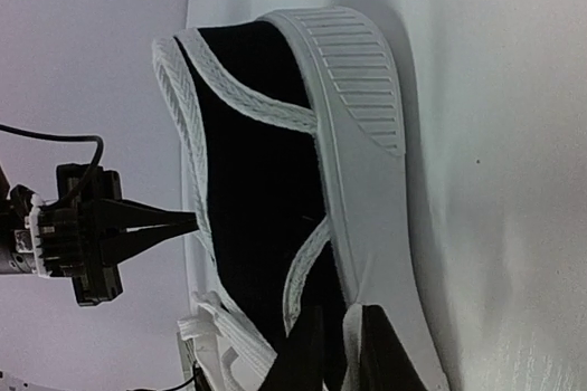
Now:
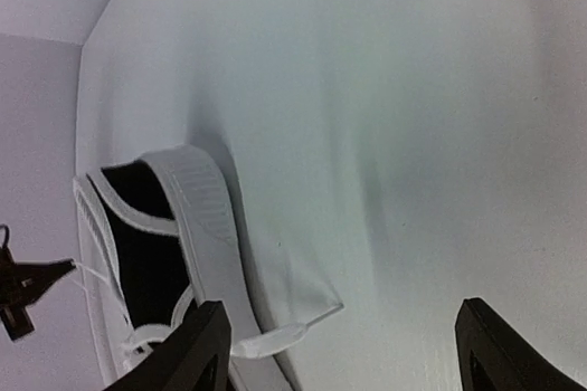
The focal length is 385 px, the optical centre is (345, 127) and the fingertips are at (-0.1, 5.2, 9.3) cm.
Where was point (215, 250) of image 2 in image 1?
[371, 163]
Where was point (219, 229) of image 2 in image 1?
[381, 130]
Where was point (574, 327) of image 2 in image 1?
out of view
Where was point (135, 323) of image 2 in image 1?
[223, 267]
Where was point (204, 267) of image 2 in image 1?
[351, 189]
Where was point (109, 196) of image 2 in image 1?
[204, 64]
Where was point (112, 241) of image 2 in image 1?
[201, 135]
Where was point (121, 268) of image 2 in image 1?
[210, 178]
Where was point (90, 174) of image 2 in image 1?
[178, 34]
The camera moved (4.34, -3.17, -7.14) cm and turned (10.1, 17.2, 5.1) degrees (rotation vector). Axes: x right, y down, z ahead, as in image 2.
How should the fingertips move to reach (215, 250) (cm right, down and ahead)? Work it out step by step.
Same point in image 1: (371, 163)
Lens distortion: too large to triangulate
Depth by eye ≈ 19.4 cm
Right of the camera ≈ -7.1 cm
Down from the camera ≈ 6.7 cm
Offset = (right, down, depth) - fingertips = (-7.1, 6.7, 19.4) - (-0.1, 5.2, 9.3) = (-7.0, 1.5, 10.1) cm
Would closing now pinch that exact spot? no
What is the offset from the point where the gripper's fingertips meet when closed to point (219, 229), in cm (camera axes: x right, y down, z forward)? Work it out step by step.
Same point in image 1: (381, 130)
Lens distortion: too large to triangulate
Depth by eye ≈ 20.1 cm
Right of the camera ≈ -7.0 cm
Down from the camera ≈ 5.7 cm
Offset = (right, down, depth) - fingertips = (-7.0, 5.7, 20.1) - (-0.1, 5.2, 9.3) = (-6.9, 0.5, 10.8) cm
Would closing now pinch that exact spot? no
